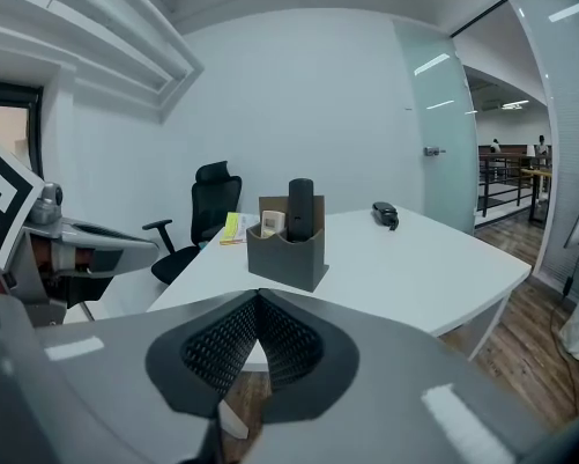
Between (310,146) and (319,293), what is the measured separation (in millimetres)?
1253

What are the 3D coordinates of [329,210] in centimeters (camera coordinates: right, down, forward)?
(34.1, -17.9, 145.9)

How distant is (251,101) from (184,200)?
3.491ft

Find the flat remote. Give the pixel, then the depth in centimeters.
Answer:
(385, 214), 54.9 centimeters

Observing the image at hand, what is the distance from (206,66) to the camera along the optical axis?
1.000 metres

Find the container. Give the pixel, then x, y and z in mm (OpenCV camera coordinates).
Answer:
[287, 253], at (-4, 41, 326)

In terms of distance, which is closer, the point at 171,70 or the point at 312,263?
the point at 312,263

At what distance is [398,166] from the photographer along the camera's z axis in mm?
1365

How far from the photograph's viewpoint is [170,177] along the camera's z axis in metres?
1.321

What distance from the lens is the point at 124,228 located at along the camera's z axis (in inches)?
34.96

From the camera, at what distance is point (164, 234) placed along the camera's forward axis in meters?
1.101

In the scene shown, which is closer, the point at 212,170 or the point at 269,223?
the point at 269,223

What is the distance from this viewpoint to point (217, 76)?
104.6cm

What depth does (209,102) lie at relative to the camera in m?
1.122

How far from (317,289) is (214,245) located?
0.383 metres

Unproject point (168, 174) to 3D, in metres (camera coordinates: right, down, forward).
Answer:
(-1.117, -0.516, 1.309)

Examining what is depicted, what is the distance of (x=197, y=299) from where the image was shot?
0.309m

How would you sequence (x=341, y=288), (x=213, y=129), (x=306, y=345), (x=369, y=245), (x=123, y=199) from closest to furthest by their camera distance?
(x=306, y=345) → (x=341, y=288) → (x=369, y=245) → (x=123, y=199) → (x=213, y=129)

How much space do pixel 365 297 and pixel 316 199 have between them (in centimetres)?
19.2
